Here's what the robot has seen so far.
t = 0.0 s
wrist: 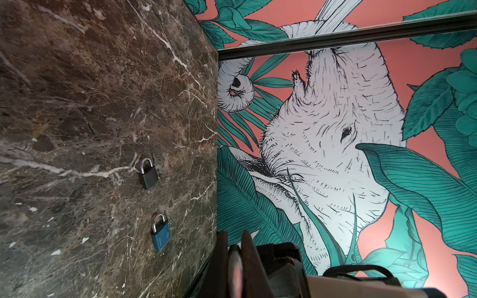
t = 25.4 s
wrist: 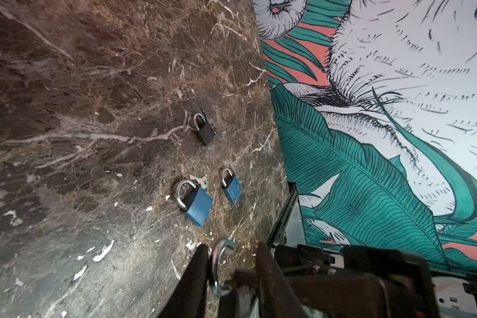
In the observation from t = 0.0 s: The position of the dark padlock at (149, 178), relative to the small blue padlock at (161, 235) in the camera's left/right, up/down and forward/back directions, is 0.3 inches to the left, 4.4 inches up and 1.2 inches back.
